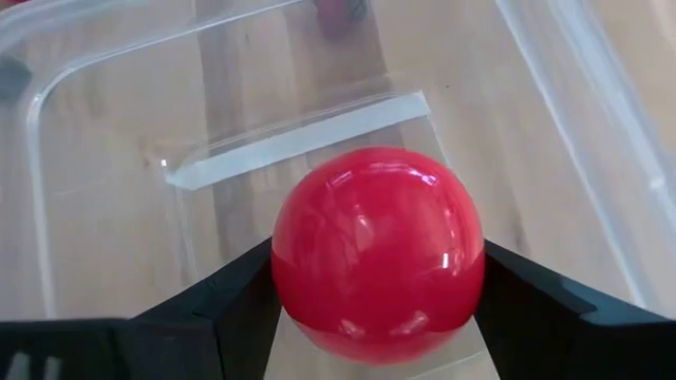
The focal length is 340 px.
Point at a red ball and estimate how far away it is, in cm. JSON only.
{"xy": [378, 241], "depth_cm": 7.3}
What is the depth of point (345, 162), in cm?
8.4
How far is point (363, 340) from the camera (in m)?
0.073
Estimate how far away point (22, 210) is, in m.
0.142
